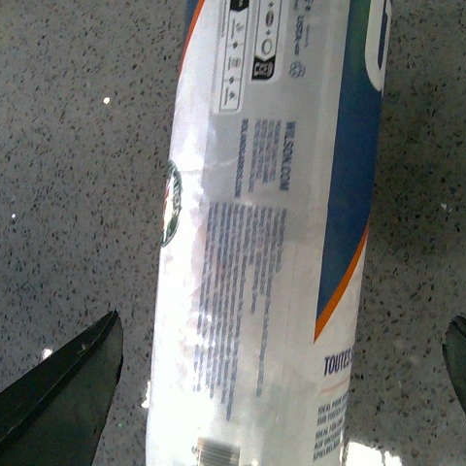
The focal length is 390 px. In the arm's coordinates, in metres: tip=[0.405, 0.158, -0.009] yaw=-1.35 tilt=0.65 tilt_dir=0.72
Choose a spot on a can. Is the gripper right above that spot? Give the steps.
Can: at (264, 244)
Where the gripper would land: (286, 316)
Error right in the image ~ -0.007 m
Error up in the image ~ 0.021 m
Image right, in the arm's axes = (cos(yaw), sin(yaw)) = (cos(-1.35), sin(-1.35)) = (0.219, -0.976)
Image up, in the arm's axes = (-sin(yaw), cos(yaw)) = (0.976, 0.219)
Move = error right * image right + error up * image up = -0.007 * (0.219, -0.976) + 0.021 * (0.976, 0.219) = (0.019, 0.011) m
Target = tip + move = (0.405, 0.158) + (0.019, 0.011) = (0.424, 0.169) m
Distance to move = sqrt(0.019**2 + 0.011**2) = 0.022 m
Lined up (within 0.02 m)? 0.022 >= 0.02, so no
